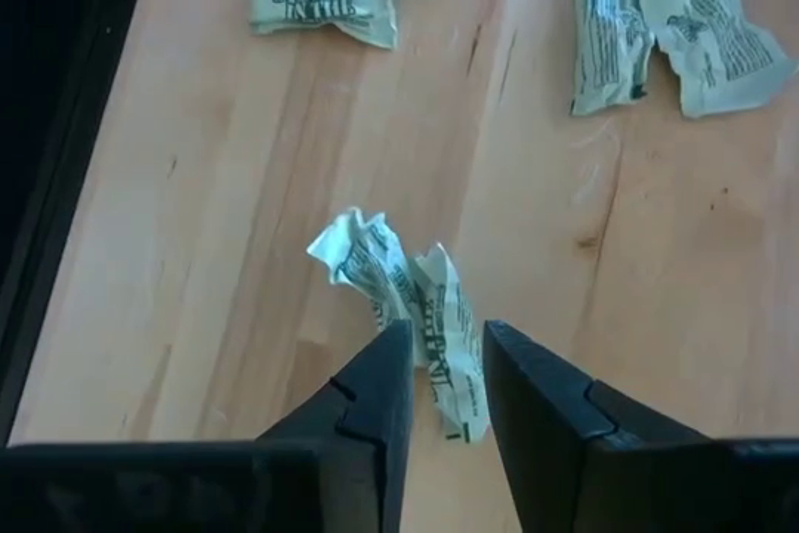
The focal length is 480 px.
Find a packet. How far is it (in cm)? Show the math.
Position in the image: (616, 39)
Edges: (578, 56), (647, 59)
Size in pixels = √((647 - 578)² + (59 - 56)²) = 69 px
Real size ≈ 2.1 cm
Distance from the camera = focal length × real size / size in pixels = 480 × 2.1 / 69 = 14.6 cm
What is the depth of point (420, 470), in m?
0.148
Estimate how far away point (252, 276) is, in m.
0.164
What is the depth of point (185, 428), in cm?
16.0
